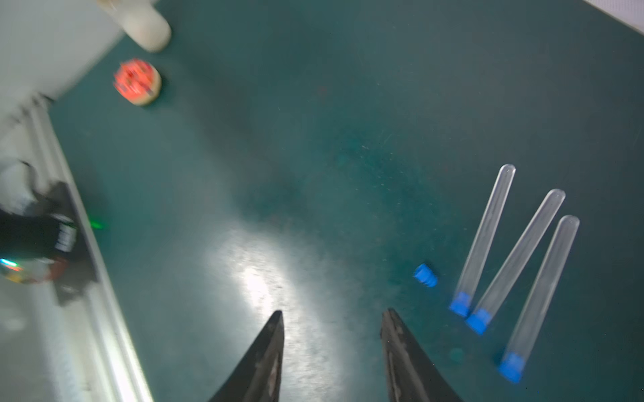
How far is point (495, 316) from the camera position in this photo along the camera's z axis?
0.228 m

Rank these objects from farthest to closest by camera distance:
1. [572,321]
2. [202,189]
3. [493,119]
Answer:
[202,189] → [493,119] → [572,321]

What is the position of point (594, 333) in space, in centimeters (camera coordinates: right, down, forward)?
(24.5, 12.0, 20.9)

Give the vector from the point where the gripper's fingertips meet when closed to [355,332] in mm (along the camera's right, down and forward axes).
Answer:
(28, 93, 159)

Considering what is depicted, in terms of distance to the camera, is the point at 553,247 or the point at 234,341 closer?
the point at 553,247

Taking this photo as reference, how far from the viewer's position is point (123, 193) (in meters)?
0.375

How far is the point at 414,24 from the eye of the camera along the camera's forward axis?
322mm

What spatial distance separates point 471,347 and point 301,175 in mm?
261

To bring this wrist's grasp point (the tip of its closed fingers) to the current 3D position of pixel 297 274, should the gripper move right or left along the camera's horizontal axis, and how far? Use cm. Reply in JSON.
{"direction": "left", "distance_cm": 4.1}

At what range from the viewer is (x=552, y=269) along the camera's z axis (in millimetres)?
225

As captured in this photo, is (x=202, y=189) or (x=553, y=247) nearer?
(x=553, y=247)

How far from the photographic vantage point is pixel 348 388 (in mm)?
244

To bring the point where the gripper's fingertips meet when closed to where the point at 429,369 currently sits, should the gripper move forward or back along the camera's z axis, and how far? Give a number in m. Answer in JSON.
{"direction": "back", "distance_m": 0.031}

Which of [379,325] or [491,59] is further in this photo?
[491,59]

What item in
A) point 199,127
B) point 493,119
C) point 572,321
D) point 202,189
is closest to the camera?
point 572,321

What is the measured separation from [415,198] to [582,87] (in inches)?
8.67

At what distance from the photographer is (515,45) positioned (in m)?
0.284

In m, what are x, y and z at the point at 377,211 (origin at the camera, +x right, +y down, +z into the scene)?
(0.059, 0.018, 0.277)

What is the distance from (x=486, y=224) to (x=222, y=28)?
1.659 ft

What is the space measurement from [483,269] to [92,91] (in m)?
0.723

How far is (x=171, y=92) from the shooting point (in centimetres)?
40.0

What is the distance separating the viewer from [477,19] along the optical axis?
0.302m

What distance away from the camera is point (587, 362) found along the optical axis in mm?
206

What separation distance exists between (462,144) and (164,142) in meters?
0.451

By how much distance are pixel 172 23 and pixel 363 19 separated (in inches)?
14.81

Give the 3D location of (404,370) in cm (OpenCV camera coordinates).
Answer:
(2.3, 5.0, 6.9)

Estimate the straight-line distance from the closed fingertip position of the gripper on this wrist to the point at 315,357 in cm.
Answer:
20.4
